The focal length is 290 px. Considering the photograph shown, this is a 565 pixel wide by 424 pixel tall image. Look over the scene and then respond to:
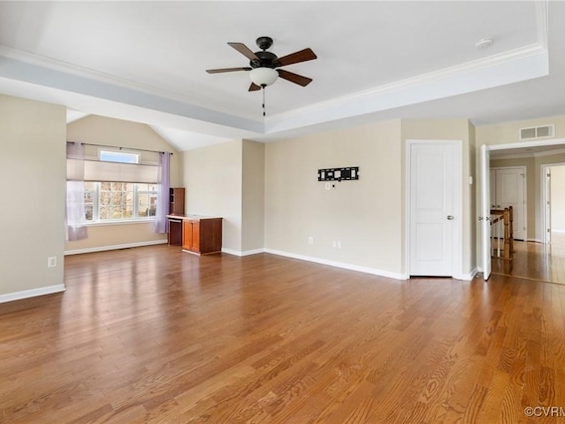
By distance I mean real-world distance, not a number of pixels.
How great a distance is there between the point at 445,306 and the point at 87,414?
11.5 feet

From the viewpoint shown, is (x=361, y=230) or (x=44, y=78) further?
(x=361, y=230)

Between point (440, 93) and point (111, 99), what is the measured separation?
4004mm

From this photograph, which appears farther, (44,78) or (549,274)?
(549,274)

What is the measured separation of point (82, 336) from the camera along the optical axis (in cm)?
252

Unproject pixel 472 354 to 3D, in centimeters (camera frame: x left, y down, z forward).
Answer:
(-151, 114, 239)

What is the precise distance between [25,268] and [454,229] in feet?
19.4

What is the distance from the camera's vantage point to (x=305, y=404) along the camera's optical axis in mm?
1781

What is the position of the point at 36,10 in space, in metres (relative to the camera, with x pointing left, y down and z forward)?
(2.00, -1.63, 2.25)

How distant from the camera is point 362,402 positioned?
71.6 inches

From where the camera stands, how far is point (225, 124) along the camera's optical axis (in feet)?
16.1

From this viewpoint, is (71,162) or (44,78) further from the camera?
(71,162)

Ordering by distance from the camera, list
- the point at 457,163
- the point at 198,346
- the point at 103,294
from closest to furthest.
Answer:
the point at 198,346 < the point at 103,294 < the point at 457,163

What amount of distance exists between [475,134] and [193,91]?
176 inches

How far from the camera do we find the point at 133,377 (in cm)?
197

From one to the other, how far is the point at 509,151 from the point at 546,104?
4404 mm

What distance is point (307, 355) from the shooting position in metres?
2.33

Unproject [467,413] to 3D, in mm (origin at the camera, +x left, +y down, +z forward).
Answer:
(-1074, 1178, 1750)

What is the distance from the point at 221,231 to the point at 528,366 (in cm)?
548

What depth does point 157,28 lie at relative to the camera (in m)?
2.54

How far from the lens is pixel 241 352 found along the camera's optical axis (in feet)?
7.67

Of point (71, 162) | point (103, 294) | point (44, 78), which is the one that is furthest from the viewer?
point (71, 162)

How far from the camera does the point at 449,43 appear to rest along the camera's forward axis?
2.87 meters
